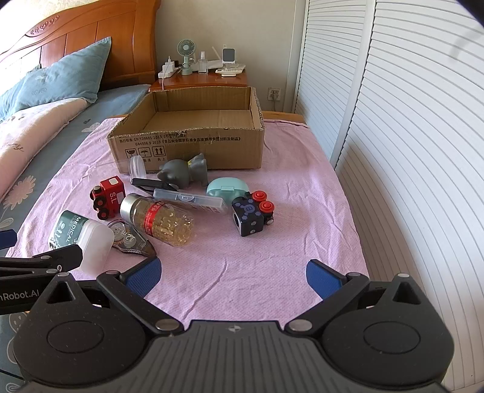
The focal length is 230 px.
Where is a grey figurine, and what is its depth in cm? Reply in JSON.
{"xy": [178, 172], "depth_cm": 30.7}
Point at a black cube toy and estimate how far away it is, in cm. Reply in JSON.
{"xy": [253, 212], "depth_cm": 27.1}
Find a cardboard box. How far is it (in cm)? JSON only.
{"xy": [209, 112], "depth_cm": 50.5}
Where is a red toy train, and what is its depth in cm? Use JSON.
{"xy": [108, 195], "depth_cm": 26.9}
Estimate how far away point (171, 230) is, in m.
0.246
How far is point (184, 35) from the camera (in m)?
1.005
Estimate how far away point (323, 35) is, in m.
0.741
